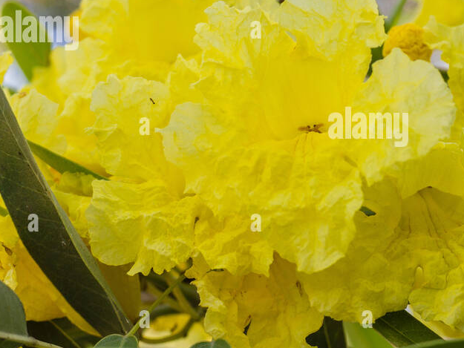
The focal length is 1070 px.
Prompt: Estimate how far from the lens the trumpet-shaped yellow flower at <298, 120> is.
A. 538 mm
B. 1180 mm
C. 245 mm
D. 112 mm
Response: C. 245 mm

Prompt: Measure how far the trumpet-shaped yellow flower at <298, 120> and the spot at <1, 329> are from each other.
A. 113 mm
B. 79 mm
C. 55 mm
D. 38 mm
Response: B. 79 mm

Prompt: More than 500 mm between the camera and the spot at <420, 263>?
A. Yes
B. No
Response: B. No

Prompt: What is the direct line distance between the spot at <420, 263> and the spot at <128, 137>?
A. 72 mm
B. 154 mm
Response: A. 72 mm

